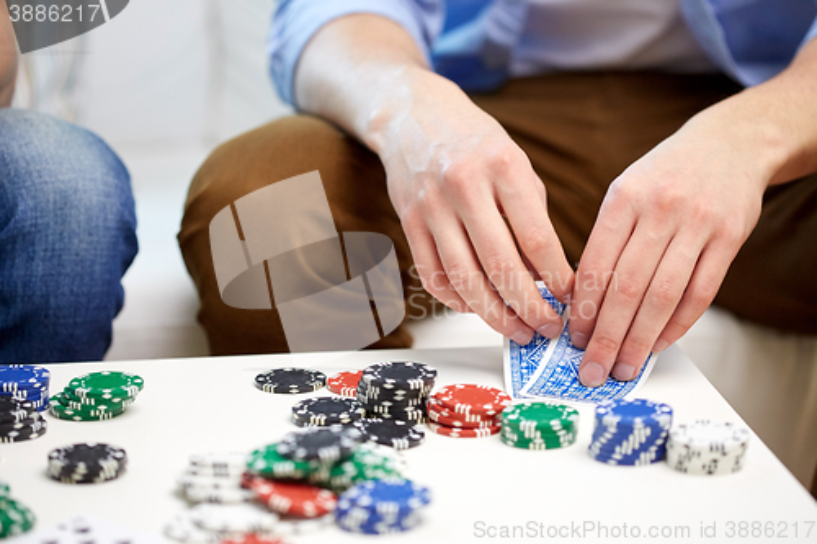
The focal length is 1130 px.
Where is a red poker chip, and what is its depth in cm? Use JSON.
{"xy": [294, 497], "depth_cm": 48.0}
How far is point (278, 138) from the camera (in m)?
0.86
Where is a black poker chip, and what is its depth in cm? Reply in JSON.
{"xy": [321, 443], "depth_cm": 50.3}
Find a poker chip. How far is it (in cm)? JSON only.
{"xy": [381, 507], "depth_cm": 46.8}
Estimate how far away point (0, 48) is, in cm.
78.8
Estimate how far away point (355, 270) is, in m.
0.84
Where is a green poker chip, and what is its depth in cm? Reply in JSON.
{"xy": [107, 386], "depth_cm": 60.5}
